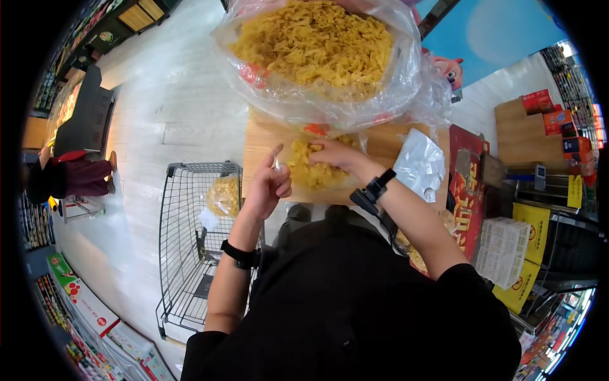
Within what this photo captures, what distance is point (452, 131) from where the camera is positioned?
5.254 ft

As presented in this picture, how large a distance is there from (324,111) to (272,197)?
0.20 m

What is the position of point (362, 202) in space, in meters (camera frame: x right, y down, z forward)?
(0.104, 0.022, 0.416)

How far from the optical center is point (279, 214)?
1.43 meters

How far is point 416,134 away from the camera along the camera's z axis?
64.9 centimetres

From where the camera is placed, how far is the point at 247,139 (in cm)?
62.2

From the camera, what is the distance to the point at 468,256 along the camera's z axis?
5.599ft

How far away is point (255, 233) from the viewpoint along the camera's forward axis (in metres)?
0.36

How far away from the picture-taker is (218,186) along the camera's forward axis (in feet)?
2.63

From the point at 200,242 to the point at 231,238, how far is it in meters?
0.83

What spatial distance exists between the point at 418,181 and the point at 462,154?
1.56 metres

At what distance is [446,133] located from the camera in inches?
26.51

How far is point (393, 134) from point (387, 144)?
44 millimetres

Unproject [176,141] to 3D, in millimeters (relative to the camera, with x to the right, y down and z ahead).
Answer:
(-1179, -431, 1322)

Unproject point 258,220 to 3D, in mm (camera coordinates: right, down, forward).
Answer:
(-105, 53, 357)

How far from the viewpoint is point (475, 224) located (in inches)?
66.67

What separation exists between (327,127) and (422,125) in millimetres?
552

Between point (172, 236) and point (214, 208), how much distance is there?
261 millimetres
